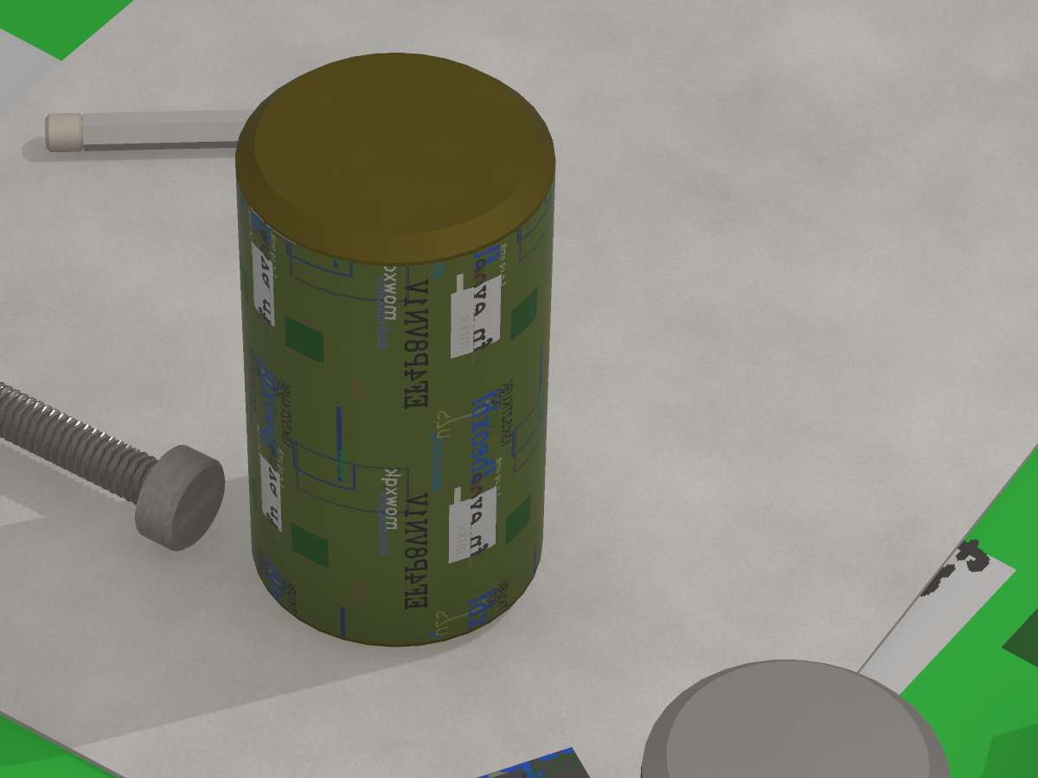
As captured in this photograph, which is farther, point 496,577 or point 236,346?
point 236,346

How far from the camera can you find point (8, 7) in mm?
1009

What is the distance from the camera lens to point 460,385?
0.788 metres

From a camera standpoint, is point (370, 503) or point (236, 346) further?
point (236, 346)

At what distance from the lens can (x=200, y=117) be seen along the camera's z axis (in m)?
0.961

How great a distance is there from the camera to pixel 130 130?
959 millimetres

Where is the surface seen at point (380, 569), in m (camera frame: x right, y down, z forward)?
(-0.030, 0.039, 0.822)

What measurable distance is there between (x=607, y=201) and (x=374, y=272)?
0.201m

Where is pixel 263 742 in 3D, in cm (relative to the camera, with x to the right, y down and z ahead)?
(-5.5, 7.7, 82.4)

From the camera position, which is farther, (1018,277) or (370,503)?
(1018,277)

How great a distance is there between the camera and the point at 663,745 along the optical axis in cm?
65.2

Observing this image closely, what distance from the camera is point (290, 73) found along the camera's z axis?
98.9 cm

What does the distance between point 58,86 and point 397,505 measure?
0.734 ft

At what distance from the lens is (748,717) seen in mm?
656

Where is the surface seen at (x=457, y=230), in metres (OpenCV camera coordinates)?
(-0.012, -0.032, 0.763)

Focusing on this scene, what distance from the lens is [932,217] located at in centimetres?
95.3

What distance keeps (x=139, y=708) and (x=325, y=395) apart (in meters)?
0.090

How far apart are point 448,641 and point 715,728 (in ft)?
0.651

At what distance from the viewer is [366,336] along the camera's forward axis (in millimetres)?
775

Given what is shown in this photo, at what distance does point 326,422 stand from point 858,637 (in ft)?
0.449

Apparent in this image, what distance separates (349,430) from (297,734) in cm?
7.4
